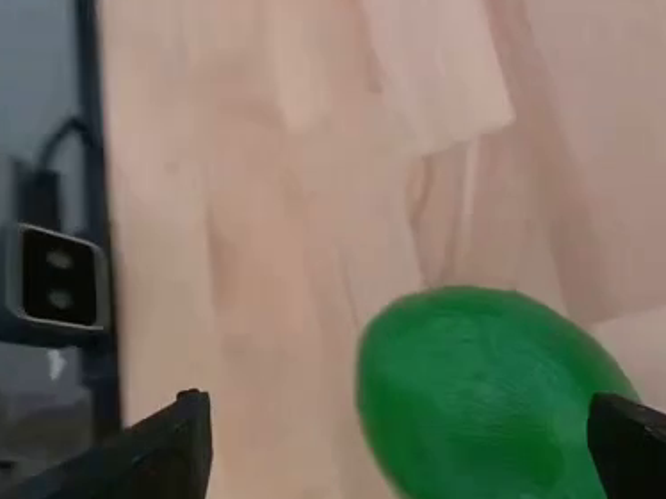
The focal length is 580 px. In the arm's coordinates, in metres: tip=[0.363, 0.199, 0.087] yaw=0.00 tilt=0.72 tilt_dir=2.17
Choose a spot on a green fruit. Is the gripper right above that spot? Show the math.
Green fruit: pixel (485, 373)
Where the gripper would land: (459, 421)
Offset right in the image ≈ 0.006 m
Offset up in the image ≈ 0.012 m
Image right, in the arm's axes = (cos(yaw), sin(yaw)) = (cos(0.00), sin(0.00)) = (1.000, 0.000)
Image up, in the arm's axes = (-sin(yaw), cos(yaw)) = (0.000, 1.000)
Move = offset right × image right + offset up × image up = 0.006 × (1.000, 0.000) + 0.012 × (0.000, 1.000) = (0.006, 0.012) m
Goal = tip + move = (0.363, 0.199) + (0.006, 0.012) = (0.369, 0.211) m
Distance to move = √(0.006² + 0.012²) = 0.013 m
Lined up (within 0.02 m)? 0.013 < 0.02, so yes
